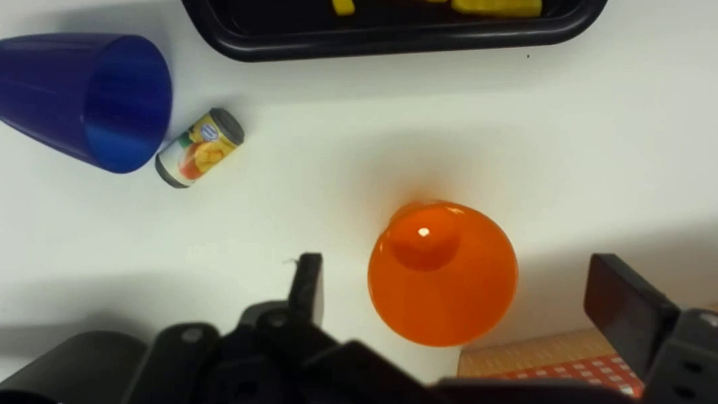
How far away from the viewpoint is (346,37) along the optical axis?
27.9 centimetres

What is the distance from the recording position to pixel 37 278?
0.344 meters

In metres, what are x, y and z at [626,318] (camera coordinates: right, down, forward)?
(0.074, 0.032, 0.135)

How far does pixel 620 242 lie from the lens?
1.089 feet

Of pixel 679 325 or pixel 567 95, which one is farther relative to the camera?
pixel 567 95

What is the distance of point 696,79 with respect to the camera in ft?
1.014

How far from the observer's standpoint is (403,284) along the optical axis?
28.2 centimetres

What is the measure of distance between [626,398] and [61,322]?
373 mm

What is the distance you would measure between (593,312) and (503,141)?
18.0 cm

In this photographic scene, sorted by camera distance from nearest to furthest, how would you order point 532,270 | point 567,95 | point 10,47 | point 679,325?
1. point 679,325
2. point 10,47
3. point 567,95
4. point 532,270

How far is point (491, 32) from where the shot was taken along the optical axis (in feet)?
0.910

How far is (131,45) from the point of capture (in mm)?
271

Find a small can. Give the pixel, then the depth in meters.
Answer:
(199, 147), 0.295 meters

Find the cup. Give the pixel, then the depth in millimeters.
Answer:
[443, 286], 283 millimeters

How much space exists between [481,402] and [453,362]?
27.9cm

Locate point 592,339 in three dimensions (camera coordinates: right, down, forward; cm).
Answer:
(16.0, 9.5, 33.6)

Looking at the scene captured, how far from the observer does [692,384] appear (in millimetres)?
86

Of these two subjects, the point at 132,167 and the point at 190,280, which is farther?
the point at 190,280

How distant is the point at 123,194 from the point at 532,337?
0.987 feet
